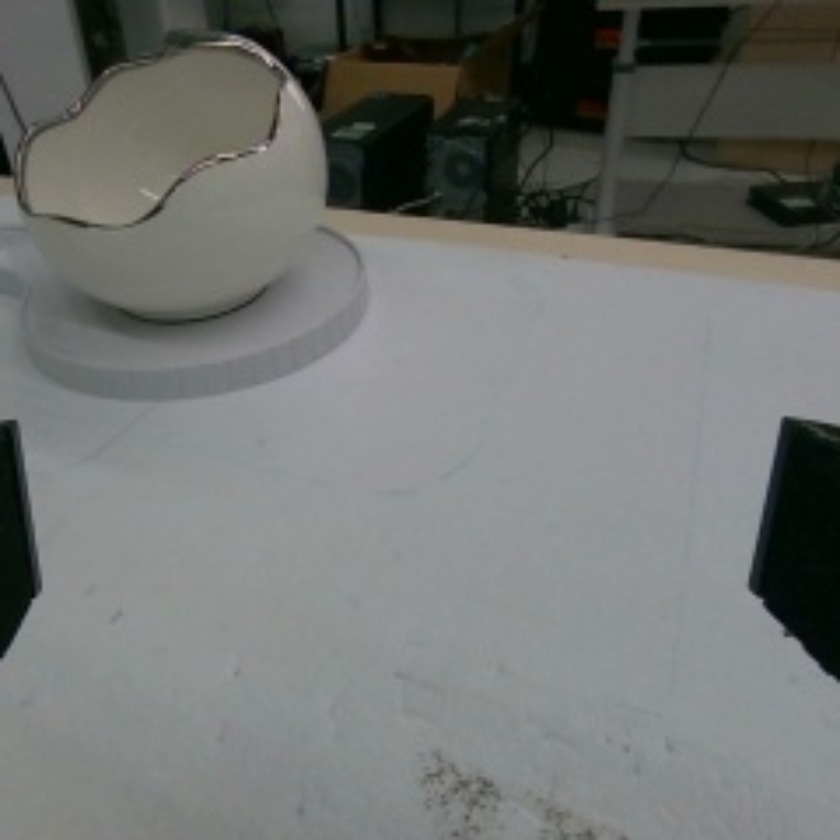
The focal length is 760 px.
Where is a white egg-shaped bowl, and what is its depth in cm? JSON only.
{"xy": [166, 218], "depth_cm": 28.1}
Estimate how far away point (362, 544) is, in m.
0.238
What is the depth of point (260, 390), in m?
0.314
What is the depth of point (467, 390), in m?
0.301
